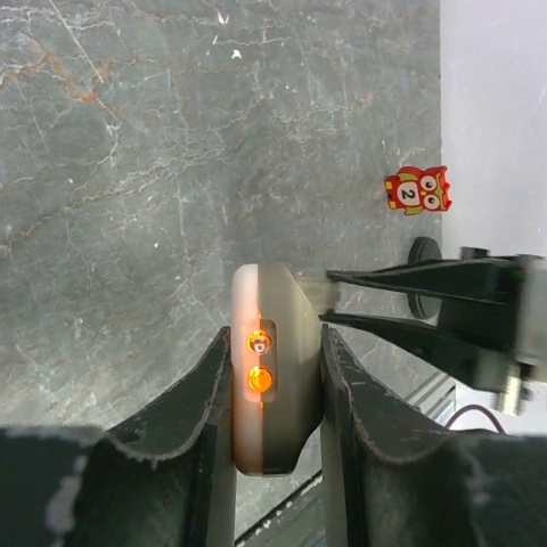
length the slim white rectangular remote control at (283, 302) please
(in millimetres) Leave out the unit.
47
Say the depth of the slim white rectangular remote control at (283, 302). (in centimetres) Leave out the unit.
11.2
